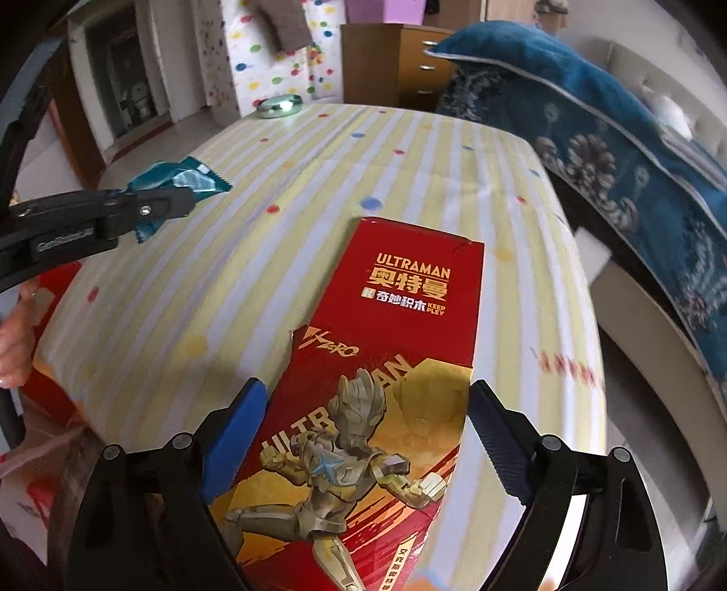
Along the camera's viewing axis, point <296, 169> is 22.6 cm out.
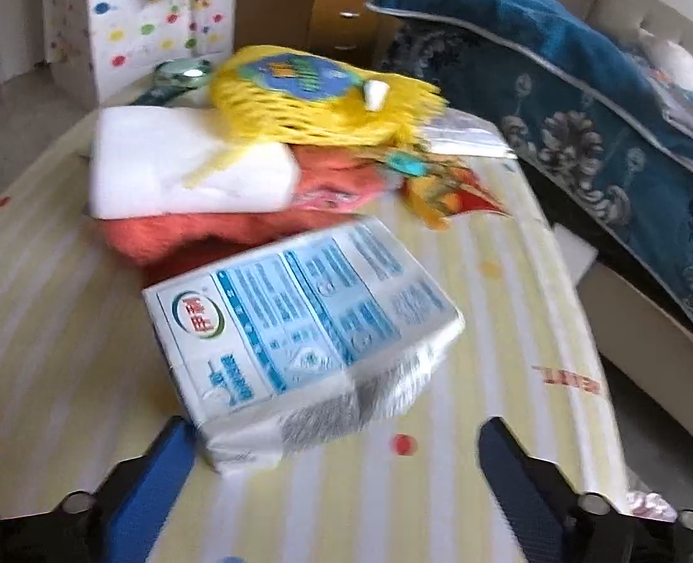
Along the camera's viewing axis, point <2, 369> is 12.9 cm out.
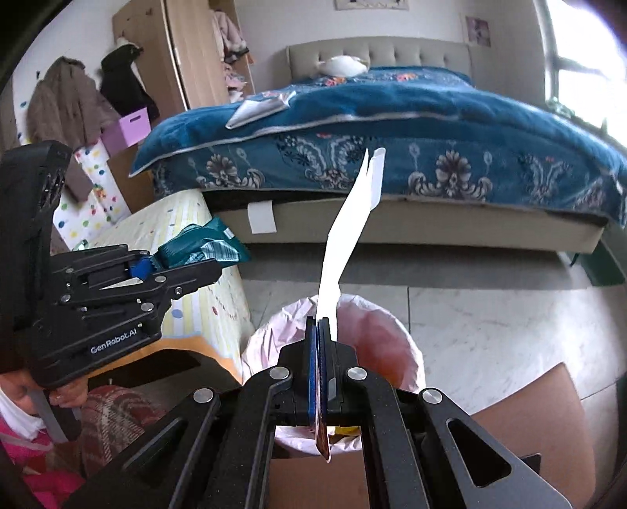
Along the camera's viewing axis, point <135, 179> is 123.3 cm out.
